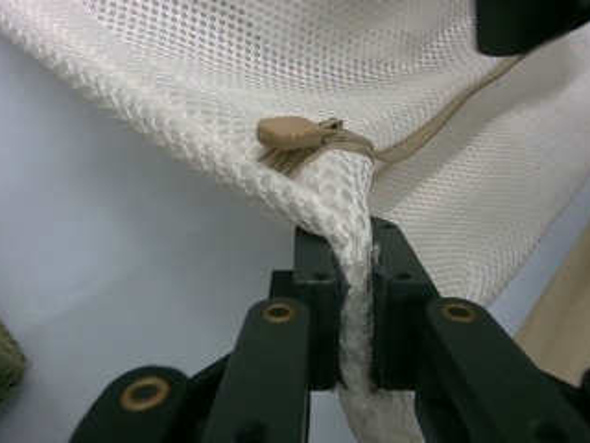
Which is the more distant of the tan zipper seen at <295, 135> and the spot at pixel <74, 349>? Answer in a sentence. Depth comparison of the tan zipper seen at <295, 135> and the spot at pixel <74, 349>: the farther is the spot at pixel <74, 349>.
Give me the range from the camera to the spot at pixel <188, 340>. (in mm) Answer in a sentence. From the viewpoint of this photo, the spot at pixel <188, 340> is 147 millimetres away.
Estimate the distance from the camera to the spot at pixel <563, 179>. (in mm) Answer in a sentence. From the lens, the spot at pixel <563, 179> is about 205 millimetres away.
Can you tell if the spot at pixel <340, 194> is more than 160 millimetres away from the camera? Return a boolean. false
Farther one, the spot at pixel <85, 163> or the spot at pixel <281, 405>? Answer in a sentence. Between the spot at pixel <85, 163> and the spot at pixel <281, 405>, the greater distance from the camera belongs to the spot at pixel <85, 163>.
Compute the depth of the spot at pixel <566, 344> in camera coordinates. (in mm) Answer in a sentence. In this image, the depth of the spot at pixel <566, 344> is roughly 201 millimetres.
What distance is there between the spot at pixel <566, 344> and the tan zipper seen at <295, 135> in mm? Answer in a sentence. In the real scene, the spot at pixel <566, 344> and the tan zipper seen at <295, 135> are separated by 196 millimetres, point to point.
